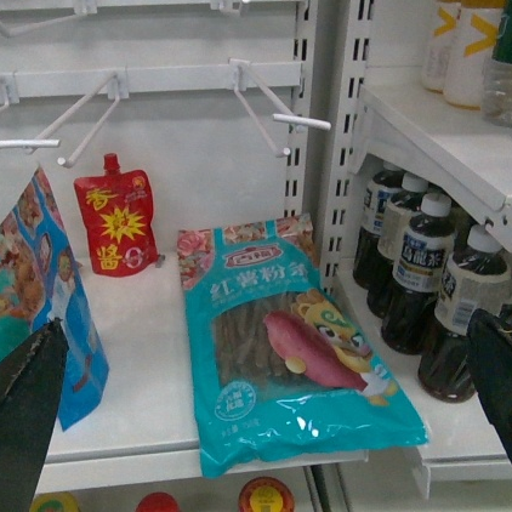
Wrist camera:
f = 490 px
the teal plastic snack bag at (290, 384) relative offset (hand frame): right: 0.06 m; down: 0.29 m; forward: 0.25 m
